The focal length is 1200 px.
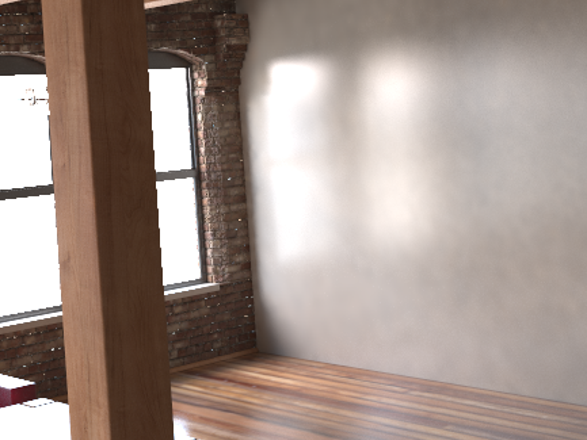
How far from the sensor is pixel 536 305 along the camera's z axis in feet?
29.2

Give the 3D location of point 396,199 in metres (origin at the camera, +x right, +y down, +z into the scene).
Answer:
(0.83, -0.17, 9.80)

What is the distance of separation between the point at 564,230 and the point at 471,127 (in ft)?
3.57

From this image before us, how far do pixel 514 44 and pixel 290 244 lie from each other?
3064 mm

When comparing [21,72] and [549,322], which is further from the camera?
[21,72]

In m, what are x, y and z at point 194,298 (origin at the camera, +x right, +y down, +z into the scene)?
(-0.88, 0.69, 10.85)

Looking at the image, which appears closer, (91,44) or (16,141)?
(91,44)

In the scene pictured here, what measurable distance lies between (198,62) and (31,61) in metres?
1.66

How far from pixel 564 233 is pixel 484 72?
1336 mm

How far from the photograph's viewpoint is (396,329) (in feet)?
32.8

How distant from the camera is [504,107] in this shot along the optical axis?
8.86 meters

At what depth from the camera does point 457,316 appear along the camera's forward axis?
947 centimetres

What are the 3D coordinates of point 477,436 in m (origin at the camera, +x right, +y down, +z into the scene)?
(1.21, 1.41, 8.13)

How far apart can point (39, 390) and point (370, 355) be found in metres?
2.72

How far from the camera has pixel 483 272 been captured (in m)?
9.23

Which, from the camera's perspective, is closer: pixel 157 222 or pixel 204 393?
pixel 157 222

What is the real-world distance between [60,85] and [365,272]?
5.84 m

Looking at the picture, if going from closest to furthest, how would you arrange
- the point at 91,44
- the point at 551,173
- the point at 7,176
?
the point at 91,44, the point at 551,173, the point at 7,176

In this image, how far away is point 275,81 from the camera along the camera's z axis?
10.7 meters

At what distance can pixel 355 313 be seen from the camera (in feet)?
33.8

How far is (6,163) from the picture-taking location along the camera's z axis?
977 centimetres

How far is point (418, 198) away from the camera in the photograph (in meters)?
9.63

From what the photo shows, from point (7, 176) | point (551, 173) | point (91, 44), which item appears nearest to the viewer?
point (91, 44)
